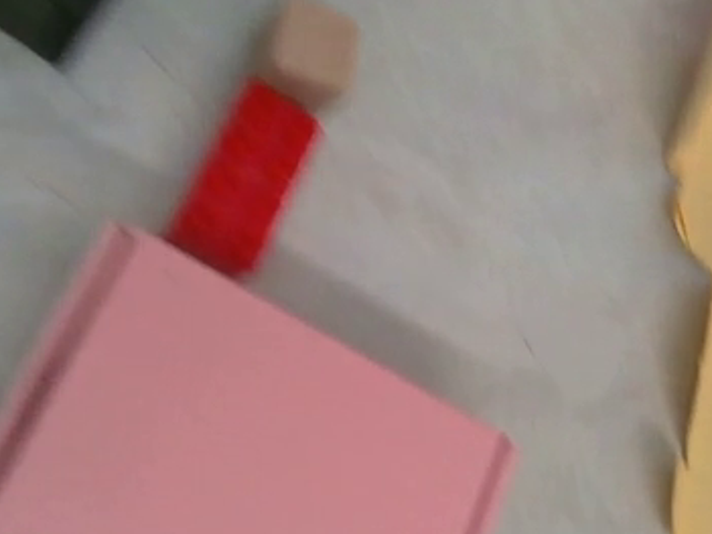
The Euclidean distance from the spot at [218, 293] to the tan block at [313, 43] measures 104 millimeters.
The Euclidean distance from the spot at [100, 468] to the spot at [266, 443] measures 47 millimeters.
The Euclidean distance from the spot at [214, 141] to the spot at [682, 526] measures 272 millimeters.
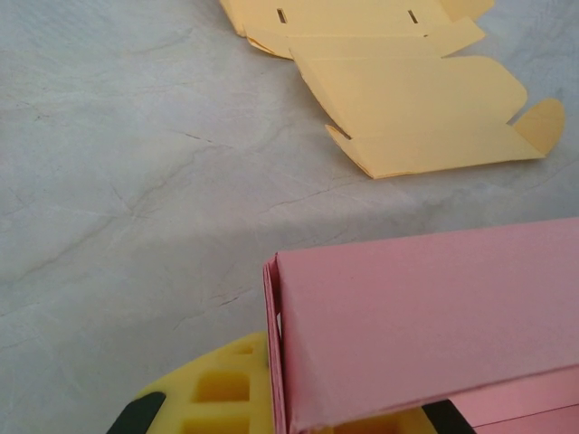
The Euclidean distance from the yellow blank at [407, 99] to the spot at [479, 151] measures 69 millimeters.
The Euclidean distance from the spot at [329, 44] to the spot at [96, 143] measures 219 millimeters.
The Euclidean distance from the spot at [251, 259] to the spot at [23, 378] measures 104 millimeters.
